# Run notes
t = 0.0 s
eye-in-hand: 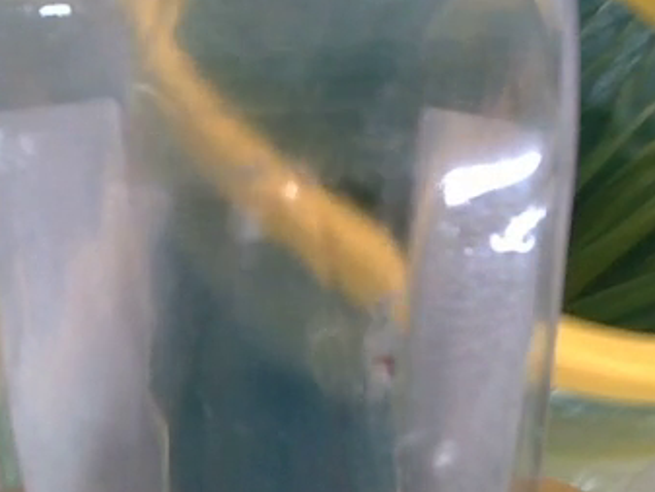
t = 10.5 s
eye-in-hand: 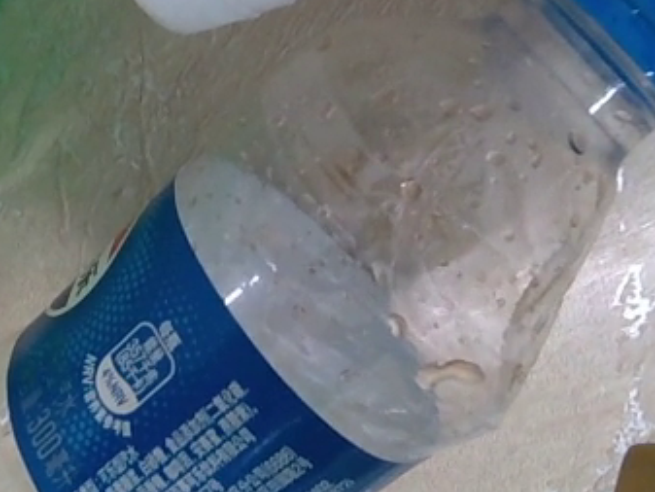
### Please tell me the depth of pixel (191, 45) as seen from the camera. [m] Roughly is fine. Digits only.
0.14

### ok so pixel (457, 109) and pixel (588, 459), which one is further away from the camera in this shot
pixel (588, 459)

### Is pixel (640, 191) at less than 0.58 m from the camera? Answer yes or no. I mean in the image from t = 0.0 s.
Yes.

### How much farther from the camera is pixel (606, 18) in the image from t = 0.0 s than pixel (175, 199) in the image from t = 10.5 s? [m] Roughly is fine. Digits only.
0.27

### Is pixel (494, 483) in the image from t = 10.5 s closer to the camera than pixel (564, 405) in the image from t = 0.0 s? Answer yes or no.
Yes.

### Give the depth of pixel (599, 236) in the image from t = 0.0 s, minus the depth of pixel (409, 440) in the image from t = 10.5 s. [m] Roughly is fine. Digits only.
0.28

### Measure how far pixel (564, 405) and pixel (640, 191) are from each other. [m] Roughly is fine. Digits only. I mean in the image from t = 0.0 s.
0.19

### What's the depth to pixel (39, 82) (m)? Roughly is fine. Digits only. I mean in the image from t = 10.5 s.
0.14

